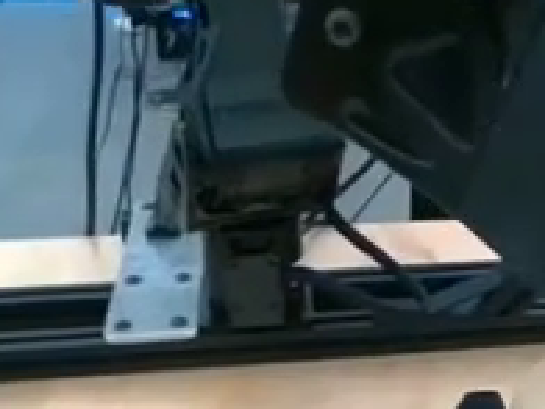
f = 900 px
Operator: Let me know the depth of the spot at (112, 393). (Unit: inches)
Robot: 19.6 in
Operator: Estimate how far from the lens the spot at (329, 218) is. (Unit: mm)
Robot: 535 mm
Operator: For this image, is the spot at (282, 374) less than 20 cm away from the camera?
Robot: No
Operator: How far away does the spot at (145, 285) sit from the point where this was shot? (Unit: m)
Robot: 0.556 m
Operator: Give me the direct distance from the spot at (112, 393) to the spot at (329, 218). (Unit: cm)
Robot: 15.6 cm
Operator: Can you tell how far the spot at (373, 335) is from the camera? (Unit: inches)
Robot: 20.2 in
